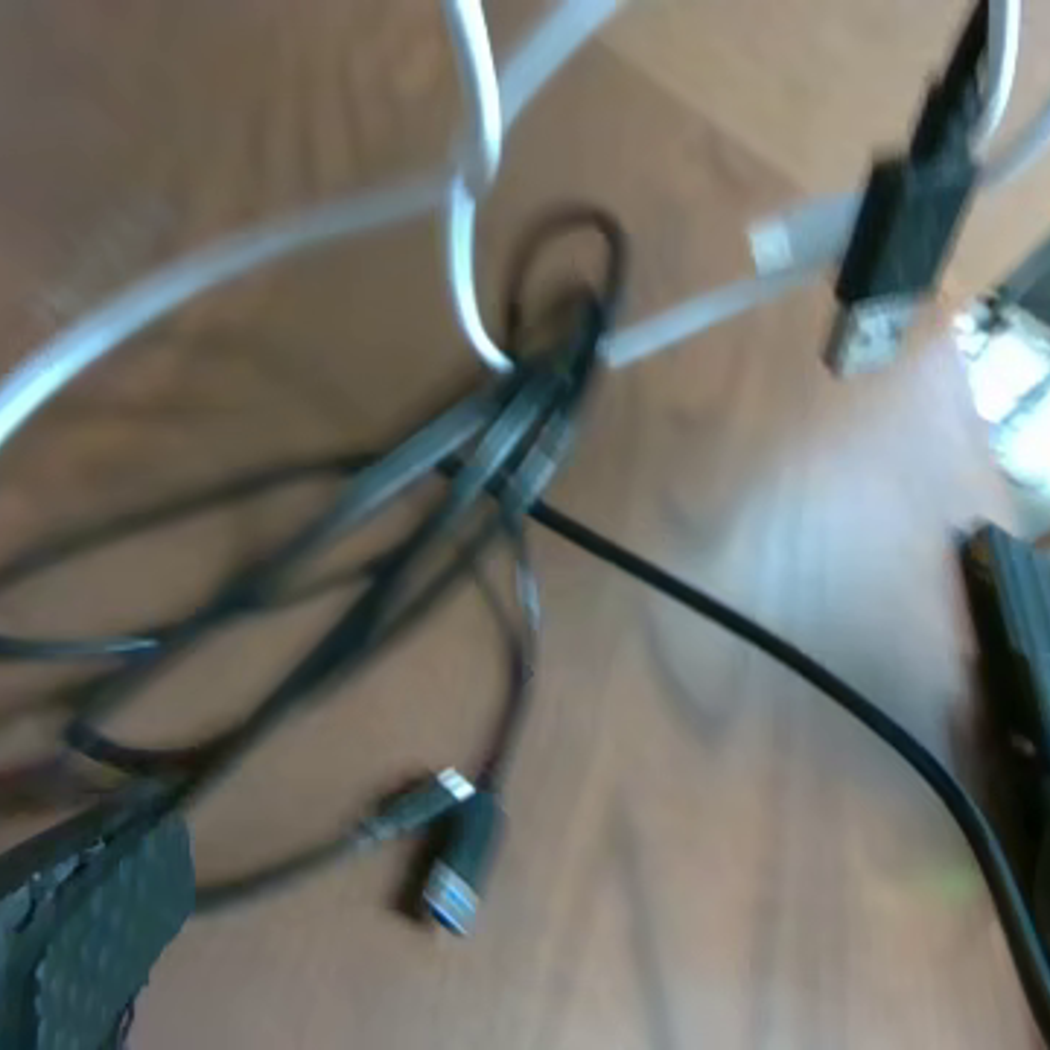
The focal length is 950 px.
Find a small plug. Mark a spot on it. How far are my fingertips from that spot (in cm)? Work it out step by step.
Where the fingertips would meet: at (613, 861), depth ≈ 9.5 cm
Small plug: at (471, 832), depth ≈ 26.7 cm
Forward = object depth - fingertip depth = 26.7 - 9.5 = 17.2 cm
Right of the fingertips ≈ -4.2 cm
Down from the fingertips ≈ 5.3 cm
Total distance = sqrt(forward^2 + right^2 + down^2) = sqrt(17.2^2 + (-4.2)^2 + 5.3^2) = 18.5 cm
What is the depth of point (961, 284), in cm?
84.8
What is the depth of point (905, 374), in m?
0.67
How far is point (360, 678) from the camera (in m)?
0.28
